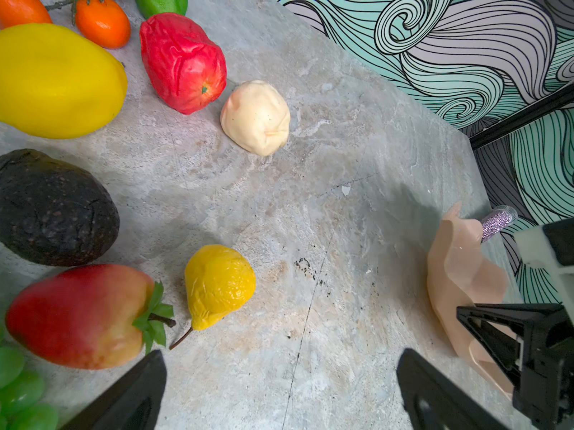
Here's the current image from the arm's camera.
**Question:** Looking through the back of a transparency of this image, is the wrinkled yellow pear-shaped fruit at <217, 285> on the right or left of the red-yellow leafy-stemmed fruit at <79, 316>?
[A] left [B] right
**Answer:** A

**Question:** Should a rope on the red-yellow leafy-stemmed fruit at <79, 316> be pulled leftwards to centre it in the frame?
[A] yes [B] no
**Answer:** B

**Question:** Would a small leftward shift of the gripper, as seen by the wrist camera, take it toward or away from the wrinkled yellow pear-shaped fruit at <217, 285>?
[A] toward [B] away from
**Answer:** A

